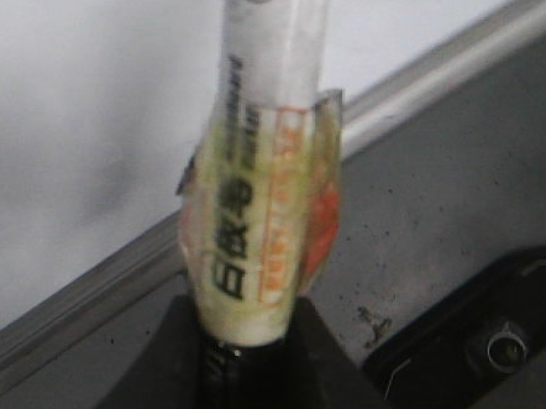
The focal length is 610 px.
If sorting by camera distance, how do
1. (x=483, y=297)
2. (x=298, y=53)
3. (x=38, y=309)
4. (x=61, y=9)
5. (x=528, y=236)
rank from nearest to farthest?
(x=298, y=53)
(x=61, y=9)
(x=38, y=309)
(x=483, y=297)
(x=528, y=236)

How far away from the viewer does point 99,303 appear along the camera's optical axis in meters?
0.190

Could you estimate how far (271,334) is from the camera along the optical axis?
0.099 m

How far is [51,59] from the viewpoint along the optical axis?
140mm

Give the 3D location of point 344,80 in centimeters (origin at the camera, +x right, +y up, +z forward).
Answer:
(2.2, 3.8, 18.5)

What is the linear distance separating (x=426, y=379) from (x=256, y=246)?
2.788 ft

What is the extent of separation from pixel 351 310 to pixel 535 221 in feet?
1.092

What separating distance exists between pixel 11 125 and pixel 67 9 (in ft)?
0.104

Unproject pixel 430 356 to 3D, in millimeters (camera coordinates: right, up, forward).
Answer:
(223, -215, 897)

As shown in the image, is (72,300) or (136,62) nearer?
(136,62)

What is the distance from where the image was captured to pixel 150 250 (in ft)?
0.618

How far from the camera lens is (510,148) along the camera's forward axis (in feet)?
3.404

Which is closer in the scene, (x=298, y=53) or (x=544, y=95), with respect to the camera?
(x=298, y=53)

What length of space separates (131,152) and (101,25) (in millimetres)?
38

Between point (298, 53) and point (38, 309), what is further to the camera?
point (38, 309)

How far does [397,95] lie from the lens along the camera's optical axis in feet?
0.642

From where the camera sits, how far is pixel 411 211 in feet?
3.380

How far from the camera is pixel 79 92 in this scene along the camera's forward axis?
0.147m

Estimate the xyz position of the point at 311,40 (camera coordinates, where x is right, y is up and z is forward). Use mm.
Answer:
(5, 22, 82)

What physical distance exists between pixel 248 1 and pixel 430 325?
3.081 ft

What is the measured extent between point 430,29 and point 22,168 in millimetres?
126

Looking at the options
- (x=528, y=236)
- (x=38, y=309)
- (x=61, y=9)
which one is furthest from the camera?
(x=528, y=236)

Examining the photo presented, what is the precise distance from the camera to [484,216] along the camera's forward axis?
3.370 ft
